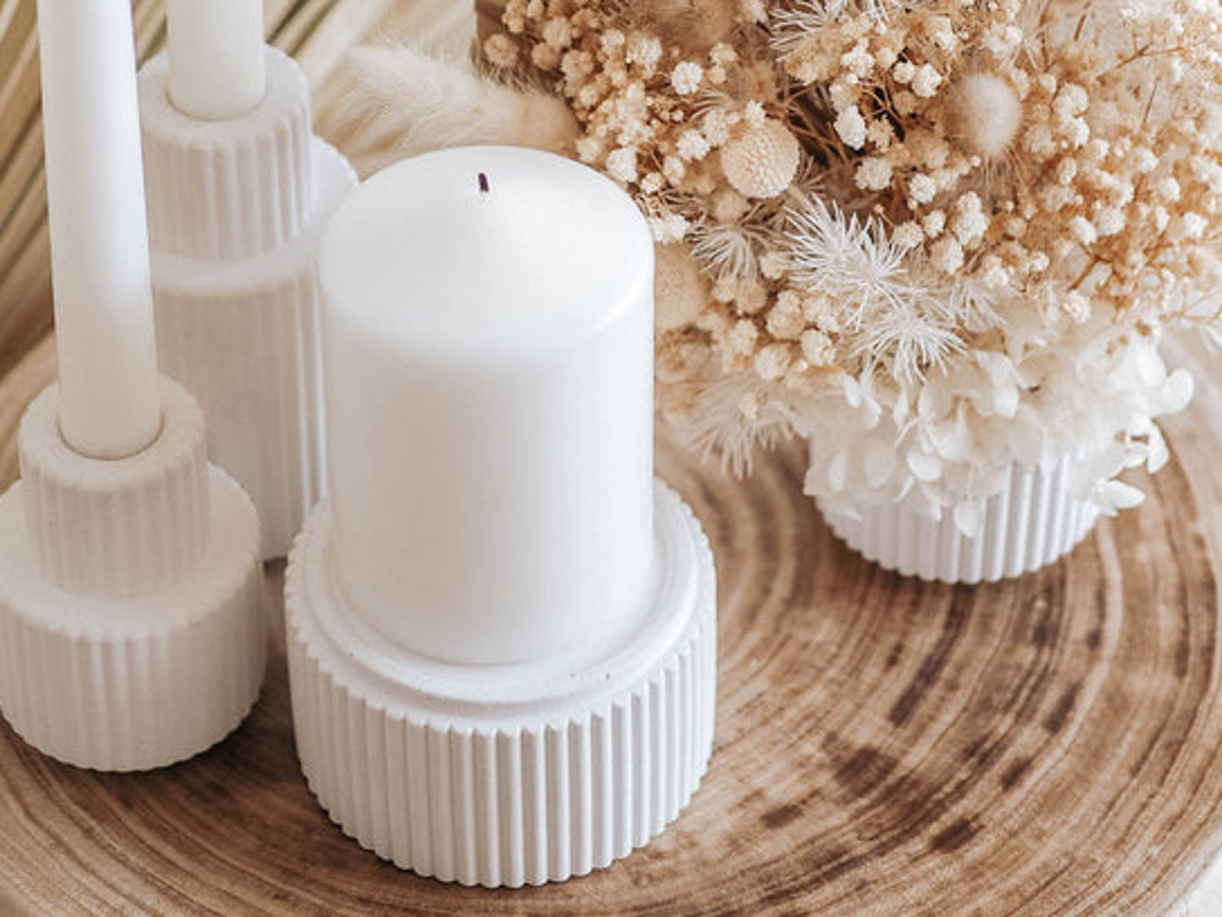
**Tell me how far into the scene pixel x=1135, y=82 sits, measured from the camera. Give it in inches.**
30.3 inches.

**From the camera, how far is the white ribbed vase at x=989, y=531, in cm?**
84.3 centimetres.

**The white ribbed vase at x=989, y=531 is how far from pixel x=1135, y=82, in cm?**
13.3 centimetres.

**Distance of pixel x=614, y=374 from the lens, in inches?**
28.1 inches.

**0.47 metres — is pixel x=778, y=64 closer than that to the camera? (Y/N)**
N.

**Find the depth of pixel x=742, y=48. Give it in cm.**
79.0 centimetres.

